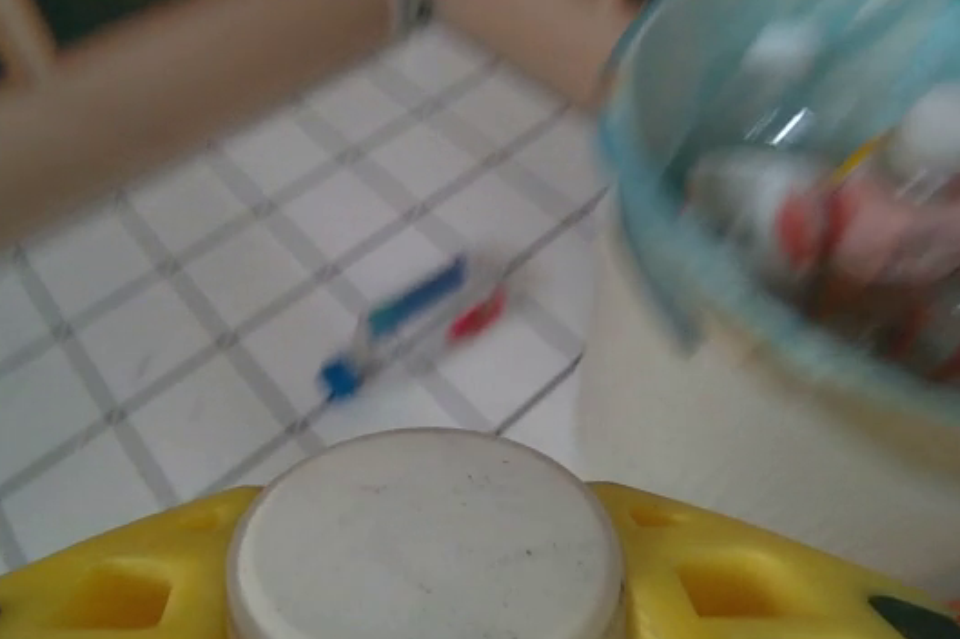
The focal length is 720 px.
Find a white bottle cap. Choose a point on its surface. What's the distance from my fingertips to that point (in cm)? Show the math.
Where the fingertips would meet: at (423, 524), depth ≈ 9.3 cm
White bottle cap: at (414, 560), depth ≈ 6.9 cm
Ahead = object depth − fingertip depth = 6.9 − 9.3 = -2.4 cm
Right of the fingertips ≈ -0.1 cm
Down from the fingertips ≈ -0.6 cm
Distance = √(ahead² + right² + down²) = √((-2.4)² + (-0.1)² + (-0.6)²) = 2.5 cm
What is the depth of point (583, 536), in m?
0.071
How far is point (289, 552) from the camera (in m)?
0.070
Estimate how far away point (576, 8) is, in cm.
69.4
